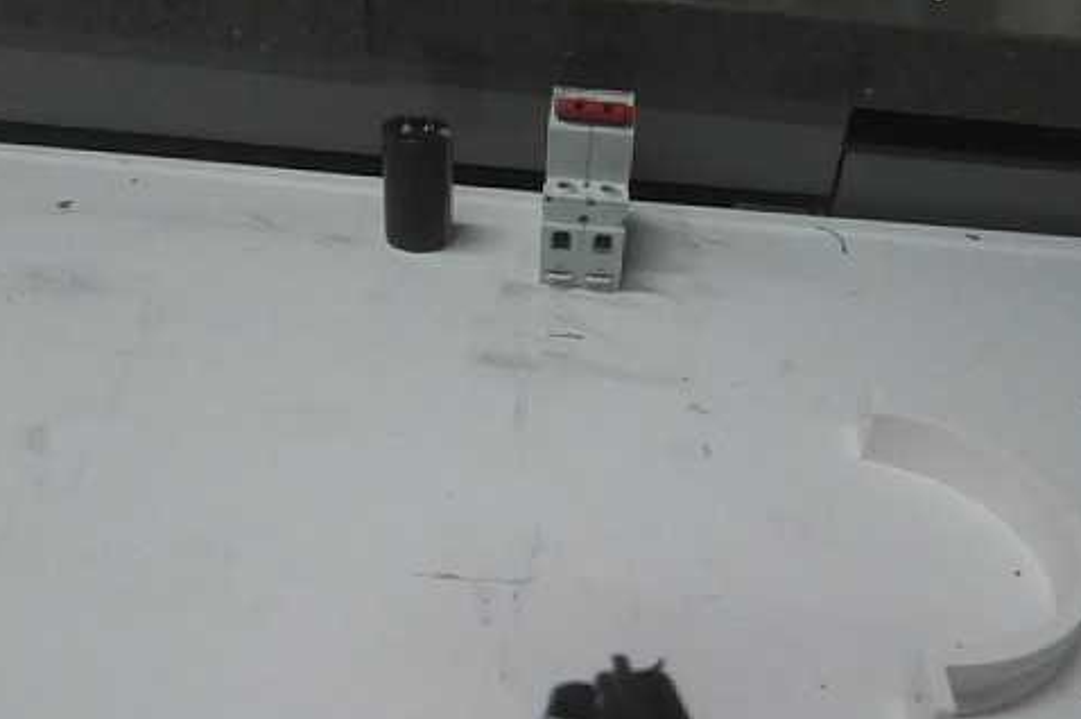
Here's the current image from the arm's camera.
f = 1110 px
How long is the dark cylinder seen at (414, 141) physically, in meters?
About 0.055 m, I think.
